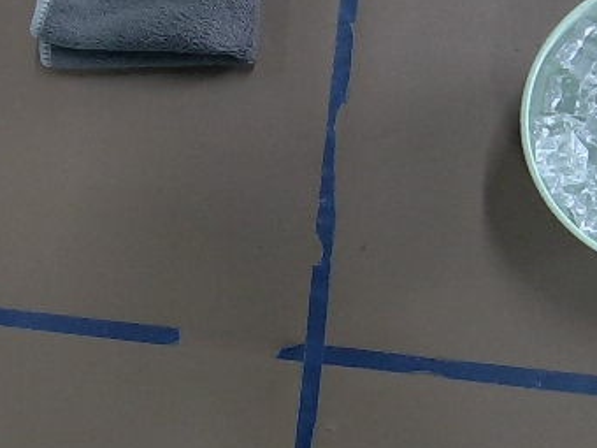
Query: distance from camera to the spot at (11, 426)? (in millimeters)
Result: Approximately 444 mm.
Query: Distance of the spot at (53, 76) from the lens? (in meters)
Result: Approximately 0.447 m.
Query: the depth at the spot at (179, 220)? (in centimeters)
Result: Approximately 43.8 cm.
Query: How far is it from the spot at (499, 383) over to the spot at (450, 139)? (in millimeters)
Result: Approximately 126 mm.
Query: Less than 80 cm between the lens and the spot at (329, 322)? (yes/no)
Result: Yes.
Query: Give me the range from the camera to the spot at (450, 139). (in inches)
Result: Approximately 16.7 in.
